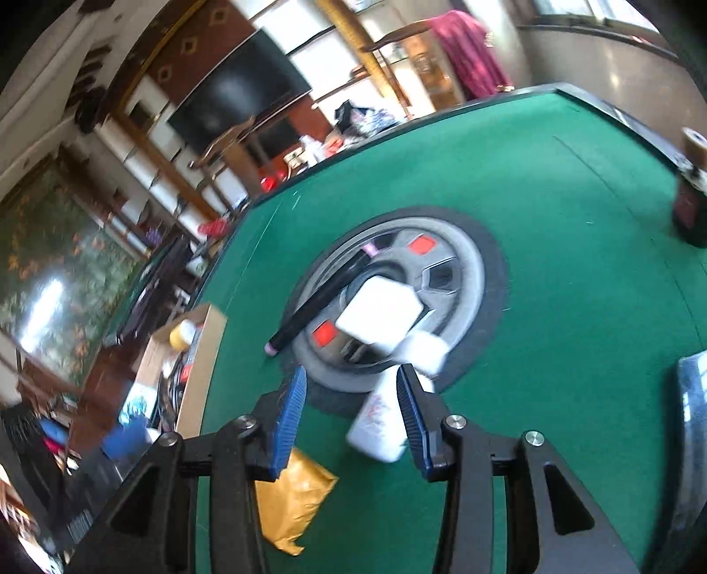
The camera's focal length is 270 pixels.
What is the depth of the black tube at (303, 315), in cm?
27.0
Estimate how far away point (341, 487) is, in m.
0.153
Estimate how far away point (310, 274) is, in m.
0.323
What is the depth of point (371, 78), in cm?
151.5
